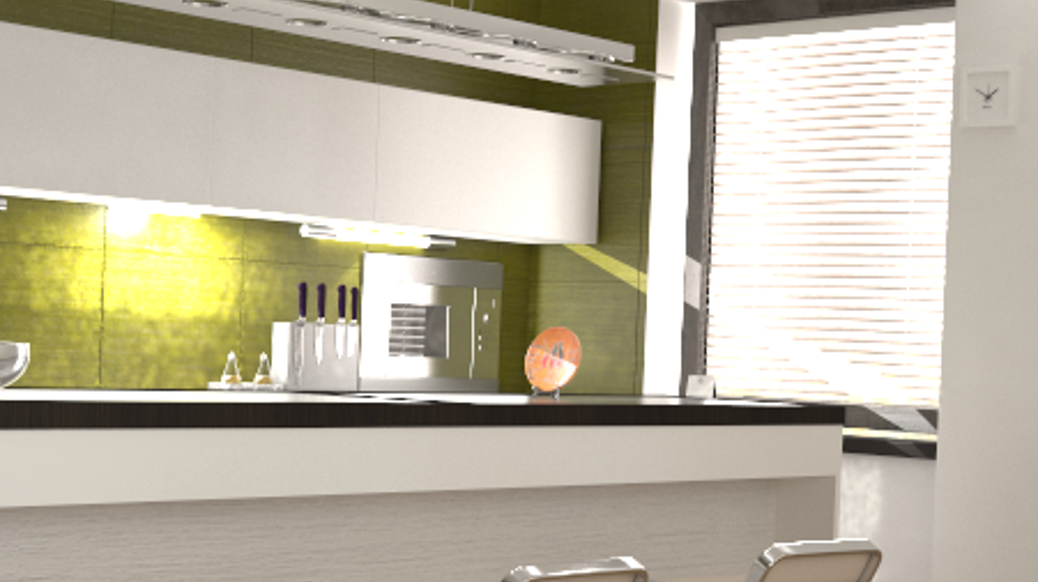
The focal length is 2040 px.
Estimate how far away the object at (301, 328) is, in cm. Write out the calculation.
Edge pixels: (301, 280), (301, 389)
Actual size ≈ 34.4 cm
Apparent size = 389 - 280 = 109 px
Distance from the camera = focal length × actual size / apparent size = 2040 × 34.4 / 109 = 643.8 cm
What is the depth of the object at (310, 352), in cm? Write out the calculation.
Edge pixels: (270, 356), (360, 356)
Actual size ≈ 28.6 cm
Apparent size = 360 - 270 = 90 px
Distance from the camera = focal length × actual size / apparent size = 2040 × 28.6 / 90 = 648.3 cm
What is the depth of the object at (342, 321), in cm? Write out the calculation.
Edge pixels: (343, 286), (342, 357)
Actual size ≈ 22.7 cm
Apparent size = √((343 - 342)² + (357 - 286)²) = 71 px
Distance from the camera = focal length × actual size / apparent size = 2040 × 22.7 / 71 = 652.2 cm
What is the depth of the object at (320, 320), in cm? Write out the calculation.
Edge pixels: (321, 282), (317, 366)
Actual size ≈ 26.5 cm
Apparent size = √((321 - 317)² + (366 - 282)²) = 84 px
Distance from the camera = focal length × actual size / apparent size = 2040 × 26.5 / 84 = 643.6 cm
